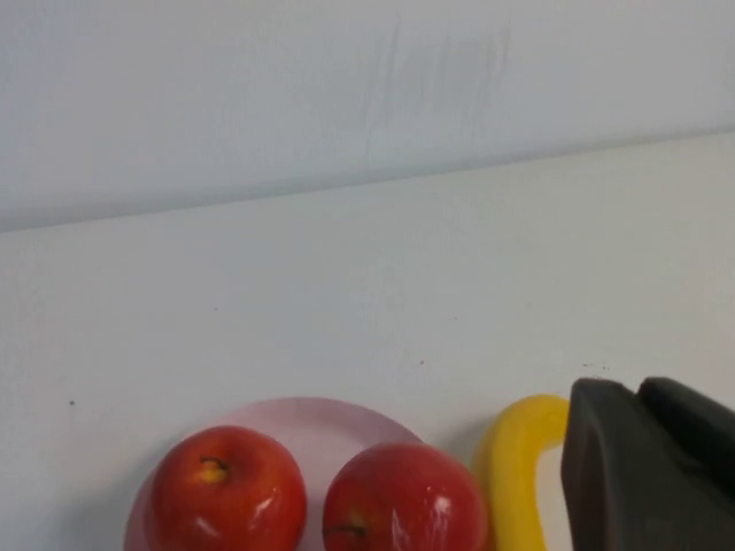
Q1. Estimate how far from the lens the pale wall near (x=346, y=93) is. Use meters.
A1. About 0.647 m.

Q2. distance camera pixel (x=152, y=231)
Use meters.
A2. About 0.625 m.

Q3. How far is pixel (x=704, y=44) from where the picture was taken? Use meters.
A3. About 0.764 m.

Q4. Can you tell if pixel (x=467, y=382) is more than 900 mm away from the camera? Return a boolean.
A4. False

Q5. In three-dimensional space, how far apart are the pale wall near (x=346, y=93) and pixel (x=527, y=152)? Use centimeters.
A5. About 24.0 cm.

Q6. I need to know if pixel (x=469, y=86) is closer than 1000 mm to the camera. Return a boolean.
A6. True

